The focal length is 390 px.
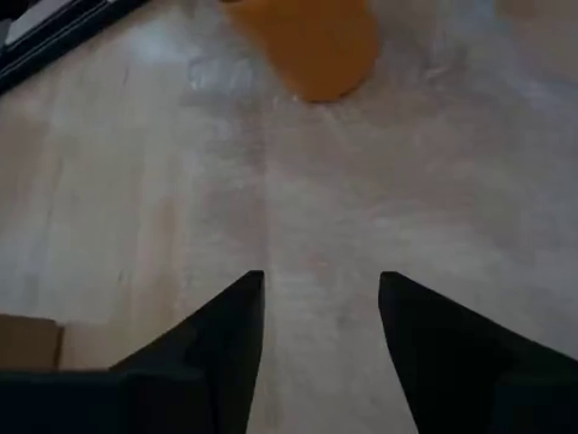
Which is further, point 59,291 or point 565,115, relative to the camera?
point 59,291

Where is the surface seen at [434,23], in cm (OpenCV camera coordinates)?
(9.9, -13.2, 26.7)

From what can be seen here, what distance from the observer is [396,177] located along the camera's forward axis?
0.242 metres

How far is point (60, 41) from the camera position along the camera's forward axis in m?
0.516

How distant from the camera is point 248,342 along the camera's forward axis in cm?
8.1

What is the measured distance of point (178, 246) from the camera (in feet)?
1.014

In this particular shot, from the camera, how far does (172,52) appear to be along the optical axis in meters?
0.409

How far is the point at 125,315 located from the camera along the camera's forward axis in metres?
0.311

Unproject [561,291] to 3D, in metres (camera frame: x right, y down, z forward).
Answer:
(0.130, 0.035, 0.185)

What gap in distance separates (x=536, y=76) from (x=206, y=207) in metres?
0.236

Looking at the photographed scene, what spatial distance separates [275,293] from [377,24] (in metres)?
0.211

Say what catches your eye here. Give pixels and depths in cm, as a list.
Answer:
- mug [306, 44]: 23.6 cm

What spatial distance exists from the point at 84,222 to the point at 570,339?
15.34 inches

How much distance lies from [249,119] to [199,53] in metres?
0.119

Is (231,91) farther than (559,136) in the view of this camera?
Yes

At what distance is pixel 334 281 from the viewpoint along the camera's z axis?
23.9cm

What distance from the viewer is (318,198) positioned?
26.4 centimetres

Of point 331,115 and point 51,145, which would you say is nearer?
point 331,115
